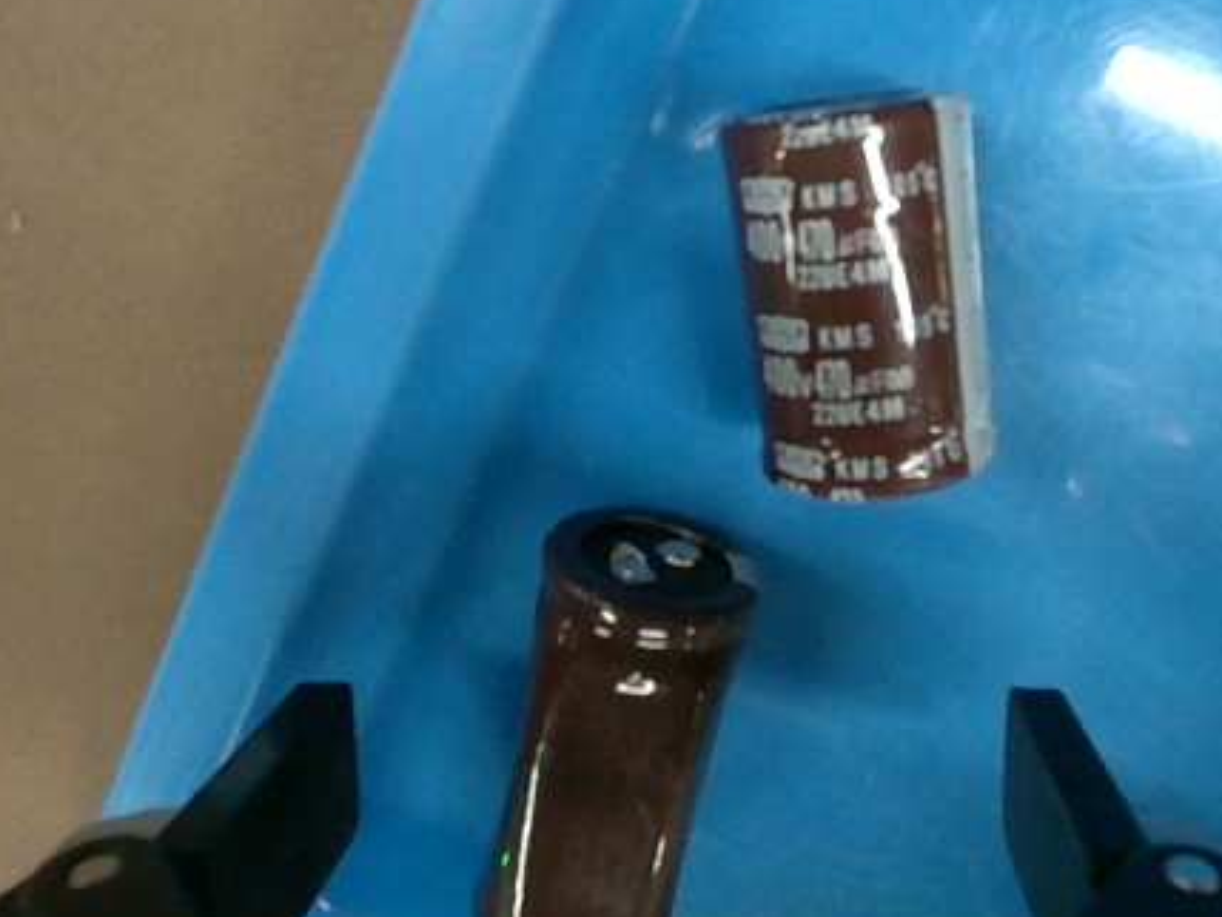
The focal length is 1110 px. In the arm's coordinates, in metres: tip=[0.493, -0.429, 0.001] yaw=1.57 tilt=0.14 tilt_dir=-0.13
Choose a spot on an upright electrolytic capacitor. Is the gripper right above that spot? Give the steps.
Upright electrolytic capacitor: at (619, 773)
Going straight down, the gripper lands at: (680, 748)
Error right in the image ≈ -0.006 m
Error up in the image ≈ 0.010 m (as if seen from straight overhead; perspective puts the point's pixel below the landing spot)
Image right, in the arm's axes = (cos(yaw), sin(yaw)) = (cos(1.57), sin(1.57)) = (0.001, 1.000)
Image up, in the arm's axes = (-sin(yaw), cos(yaw)) = (-1.000, 0.001)
Move = error right * image right + error up * image up = -0.006 * (0.001, 1.000) + 0.010 * (-1.000, 0.001) = (-0.010, -0.006) m
Target = tip + move = (0.493, -0.429) + (-0.010, -0.006) = (0.483, -0.435) m
Length of the move = sqrt((-0.010)^2 + (-0.006)^2) = 0.012 m
Lined up (within 0.02 m)? 0.012 < 0.02, so yes
